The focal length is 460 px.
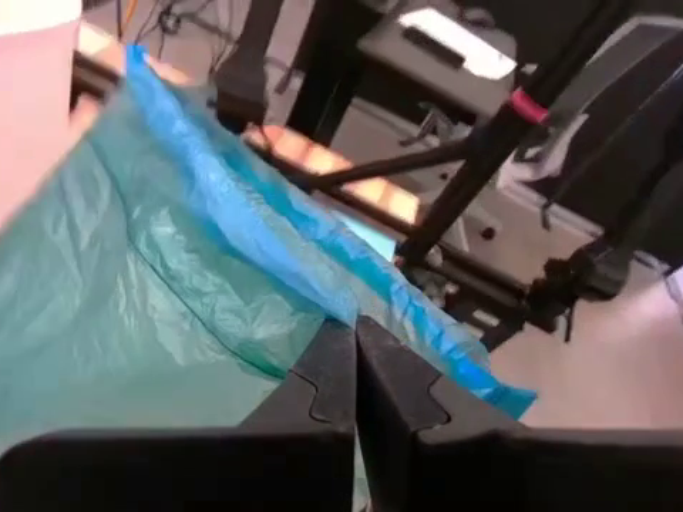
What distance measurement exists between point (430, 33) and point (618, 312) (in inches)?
74.26

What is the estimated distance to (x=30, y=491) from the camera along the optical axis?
0.111 ft

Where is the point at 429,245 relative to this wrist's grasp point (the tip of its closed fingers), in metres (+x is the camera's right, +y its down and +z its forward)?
(0.134, -0.037, 0.633)

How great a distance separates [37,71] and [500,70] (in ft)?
3.333

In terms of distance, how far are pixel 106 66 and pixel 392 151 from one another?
5.886 feet

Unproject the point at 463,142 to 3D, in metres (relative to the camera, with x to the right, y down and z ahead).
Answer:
(0.162, -0.152, 0.631)

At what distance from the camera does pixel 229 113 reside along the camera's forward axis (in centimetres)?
69.0

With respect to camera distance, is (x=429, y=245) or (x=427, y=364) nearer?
(x=427, y=364)

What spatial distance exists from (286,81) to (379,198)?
1.852 meters

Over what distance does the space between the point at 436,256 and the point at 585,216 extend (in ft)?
7.460

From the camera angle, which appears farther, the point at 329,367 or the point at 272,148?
the point at 272,148

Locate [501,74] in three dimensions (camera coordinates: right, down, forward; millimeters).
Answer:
(371, -423, 1101)

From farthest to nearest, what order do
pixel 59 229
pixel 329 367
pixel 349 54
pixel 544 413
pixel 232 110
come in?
pixel 544 413 > pixel 349 54 > pixel 232 110 > pixel 59 229 > pixel 329 367

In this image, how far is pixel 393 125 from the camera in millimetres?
2595

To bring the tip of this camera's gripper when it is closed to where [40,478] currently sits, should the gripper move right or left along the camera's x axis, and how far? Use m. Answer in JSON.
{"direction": "left", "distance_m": 0.026}

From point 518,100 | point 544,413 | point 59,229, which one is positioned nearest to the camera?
point 59,229

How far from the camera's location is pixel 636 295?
250.1cm

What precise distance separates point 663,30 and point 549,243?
1266 mm

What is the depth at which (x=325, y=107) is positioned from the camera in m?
1.093

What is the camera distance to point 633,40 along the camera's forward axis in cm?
137.7

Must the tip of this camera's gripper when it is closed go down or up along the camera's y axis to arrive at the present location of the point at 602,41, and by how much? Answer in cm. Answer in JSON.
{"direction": "up", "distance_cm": 25.2}

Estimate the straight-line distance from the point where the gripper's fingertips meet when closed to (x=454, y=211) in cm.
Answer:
61.2

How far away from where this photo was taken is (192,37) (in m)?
2.400

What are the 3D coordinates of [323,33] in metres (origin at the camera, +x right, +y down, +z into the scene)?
(-0.038, -0.463, 0.960)

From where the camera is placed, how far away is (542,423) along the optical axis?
1669mm

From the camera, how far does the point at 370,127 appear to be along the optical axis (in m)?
2.501

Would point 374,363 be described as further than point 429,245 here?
No
